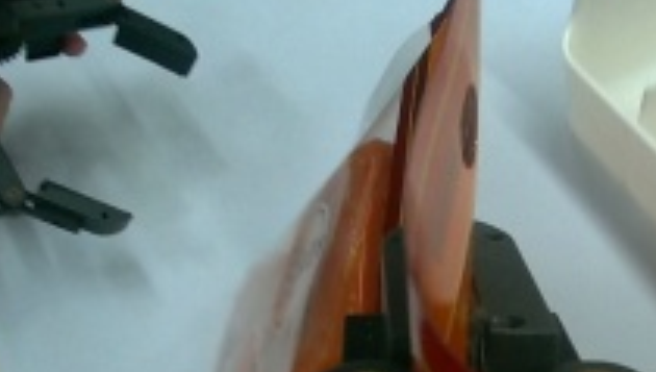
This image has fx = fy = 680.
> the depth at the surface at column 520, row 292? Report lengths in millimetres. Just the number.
86
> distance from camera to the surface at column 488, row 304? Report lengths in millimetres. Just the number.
84
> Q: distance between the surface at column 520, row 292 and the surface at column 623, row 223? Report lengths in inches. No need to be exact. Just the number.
9
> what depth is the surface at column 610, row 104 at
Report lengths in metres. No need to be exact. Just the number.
0.27
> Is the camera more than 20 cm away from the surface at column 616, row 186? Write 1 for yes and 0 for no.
1
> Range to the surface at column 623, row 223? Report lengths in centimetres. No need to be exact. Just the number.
29
